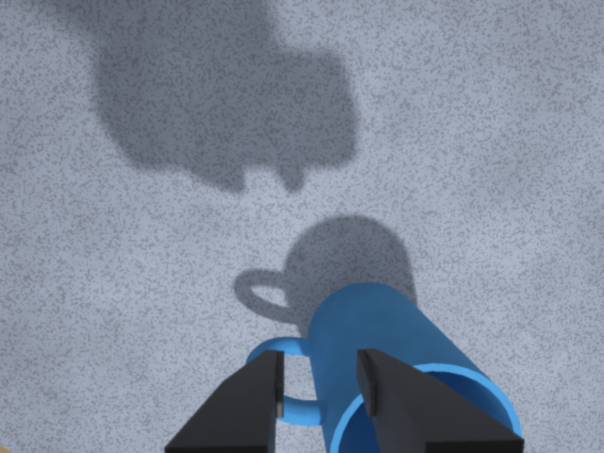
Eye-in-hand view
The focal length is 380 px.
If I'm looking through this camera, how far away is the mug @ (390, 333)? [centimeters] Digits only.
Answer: 16.8
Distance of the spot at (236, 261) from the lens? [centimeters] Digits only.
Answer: 23.5
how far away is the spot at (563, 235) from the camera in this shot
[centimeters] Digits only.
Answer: 24.7
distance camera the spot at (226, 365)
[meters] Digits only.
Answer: 0.244
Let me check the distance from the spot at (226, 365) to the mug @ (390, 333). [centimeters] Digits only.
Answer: 12.3
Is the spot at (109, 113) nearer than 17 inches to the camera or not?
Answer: Yep
